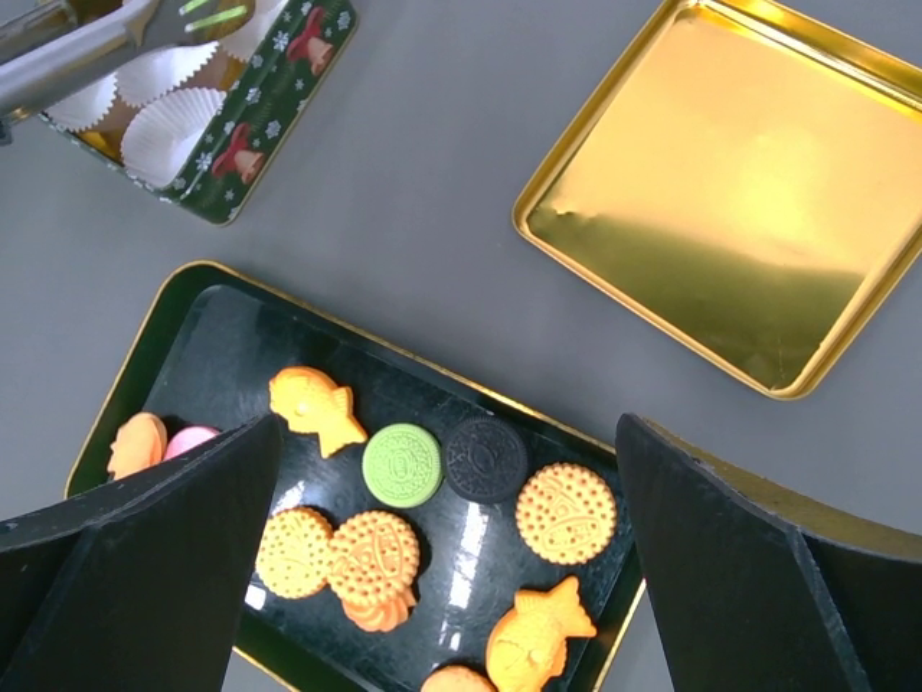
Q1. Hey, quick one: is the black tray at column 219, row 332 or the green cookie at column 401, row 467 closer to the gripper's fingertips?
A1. green cookie

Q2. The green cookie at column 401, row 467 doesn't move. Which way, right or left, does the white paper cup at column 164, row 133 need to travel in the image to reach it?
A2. right

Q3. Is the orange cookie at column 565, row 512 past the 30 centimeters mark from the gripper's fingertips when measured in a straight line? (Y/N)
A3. N.

